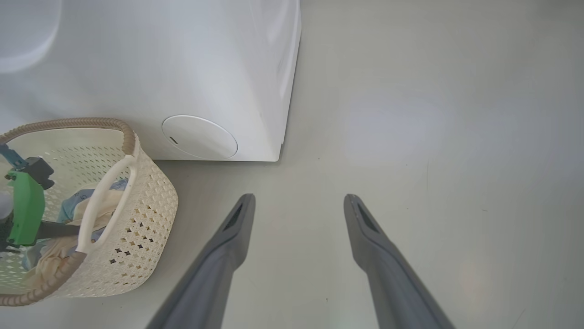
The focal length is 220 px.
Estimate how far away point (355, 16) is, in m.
0.599
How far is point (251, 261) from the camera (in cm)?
31.0
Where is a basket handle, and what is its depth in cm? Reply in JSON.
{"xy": [86, 247], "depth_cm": 19.4}
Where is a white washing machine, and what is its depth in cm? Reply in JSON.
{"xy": [177, 66], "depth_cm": 22.5}
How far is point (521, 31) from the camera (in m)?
0.494
